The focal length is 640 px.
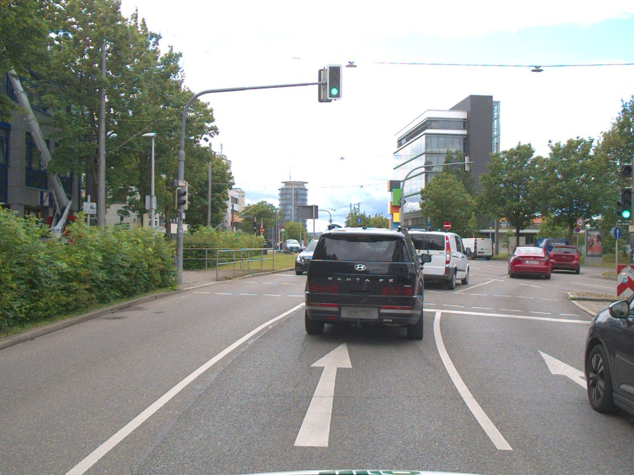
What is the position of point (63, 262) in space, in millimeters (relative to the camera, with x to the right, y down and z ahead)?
(-4545, 422, 11615)

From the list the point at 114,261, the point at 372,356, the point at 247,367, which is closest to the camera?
the point at 247,367

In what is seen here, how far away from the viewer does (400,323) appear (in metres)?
9.08

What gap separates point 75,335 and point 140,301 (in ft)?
13.9

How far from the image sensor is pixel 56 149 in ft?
105

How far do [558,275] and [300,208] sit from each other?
1943 cm

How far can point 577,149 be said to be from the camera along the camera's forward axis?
5121 cm

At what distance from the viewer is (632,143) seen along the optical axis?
174 ft

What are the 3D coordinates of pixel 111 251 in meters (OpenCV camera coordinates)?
(-4.53, 0.30, 14.31)

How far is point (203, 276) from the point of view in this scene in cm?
2429

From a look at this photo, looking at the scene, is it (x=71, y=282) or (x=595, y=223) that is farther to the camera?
(x=595, y=223)

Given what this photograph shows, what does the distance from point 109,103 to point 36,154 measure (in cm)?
531

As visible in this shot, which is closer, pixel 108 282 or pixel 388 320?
pixel 388 320

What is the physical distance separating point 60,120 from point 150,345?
92.9 ft

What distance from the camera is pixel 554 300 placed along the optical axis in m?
18.7

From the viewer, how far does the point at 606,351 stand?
5.97m

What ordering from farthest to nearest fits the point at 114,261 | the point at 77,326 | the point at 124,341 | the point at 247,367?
the point at 114,261 > the point at 77,326 > the point at 124,341 > the point at 247,367

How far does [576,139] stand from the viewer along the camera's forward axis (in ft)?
169

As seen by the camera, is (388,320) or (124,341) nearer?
(388,320)

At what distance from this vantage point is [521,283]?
25.7 meters

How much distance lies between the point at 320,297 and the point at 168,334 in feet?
9.50

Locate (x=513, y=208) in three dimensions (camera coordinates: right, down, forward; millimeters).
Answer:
(17776, -2480, 57231)

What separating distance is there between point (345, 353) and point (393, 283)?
1161 mm
